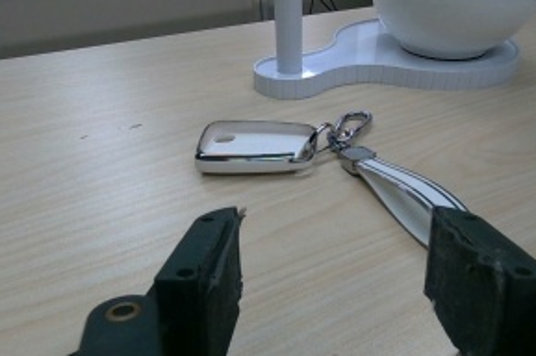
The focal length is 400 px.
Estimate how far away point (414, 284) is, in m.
0.16
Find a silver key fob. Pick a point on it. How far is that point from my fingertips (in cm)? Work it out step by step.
Where the fingertips would meet: pixel (338, 230), depth: about 11.2 cm
Silver key fob: pixel (251, 143), depth: about 22.6 cm
Ahead = object depth - fingertip depth = 22.6 - 11.2 = 11.4 cm
Right of the fingertips: about -3.8 cm
Down from the fingertips: about -4.2 cm
Total distance = sqrt(ahead^2 + right^2 + down^2) = sqrt(11.4^2 + (-3.8)^2 + (-4.2)^2) = 12.7 cm
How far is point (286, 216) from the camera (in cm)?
19.8
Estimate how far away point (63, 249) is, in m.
0.18
